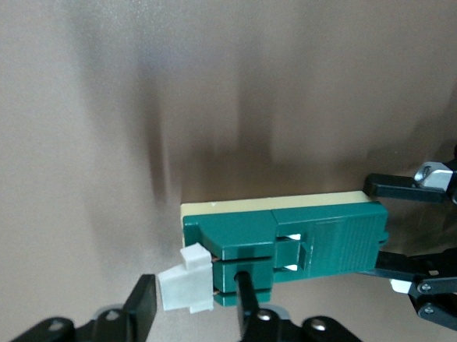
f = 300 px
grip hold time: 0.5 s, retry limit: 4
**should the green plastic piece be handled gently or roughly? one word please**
gently

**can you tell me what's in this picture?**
black gripper fingers are around a green plastic part with a white piece and a cream-coloured edge, over a plain greyish-beige surface.

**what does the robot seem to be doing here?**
gripping a green plastic part

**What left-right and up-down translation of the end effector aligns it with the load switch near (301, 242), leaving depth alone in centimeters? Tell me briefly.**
About 6.2 centimetres right and 2.8 centimetres up.

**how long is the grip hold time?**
0.5 s

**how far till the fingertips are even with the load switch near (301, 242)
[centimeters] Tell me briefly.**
Close to 0.7 centimetres.

